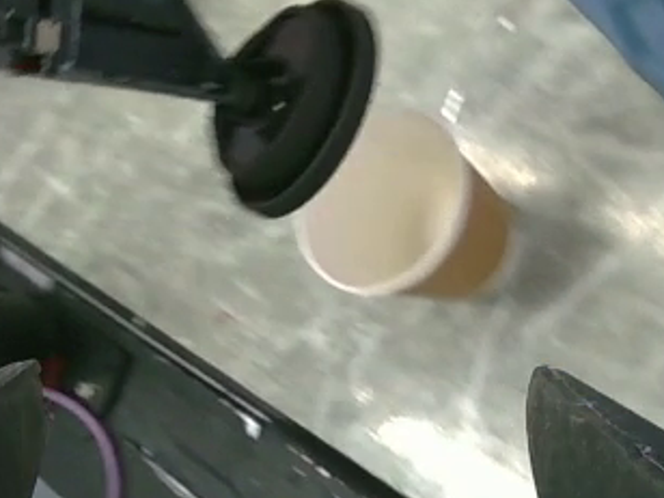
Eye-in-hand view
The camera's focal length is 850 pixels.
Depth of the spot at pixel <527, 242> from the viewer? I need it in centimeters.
43.9 centimeters
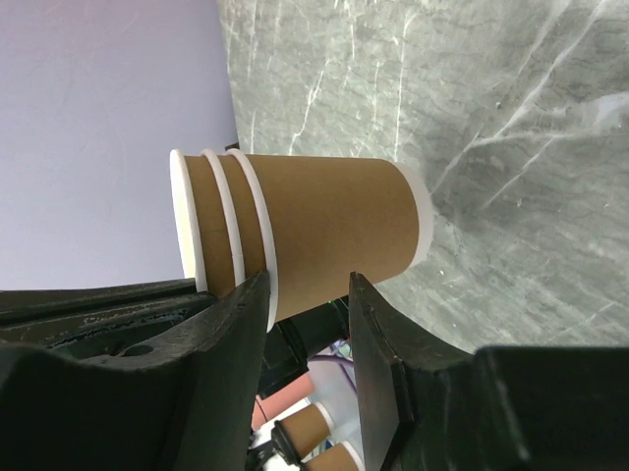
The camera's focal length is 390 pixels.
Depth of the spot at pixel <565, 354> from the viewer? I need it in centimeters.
3.4 centimeters
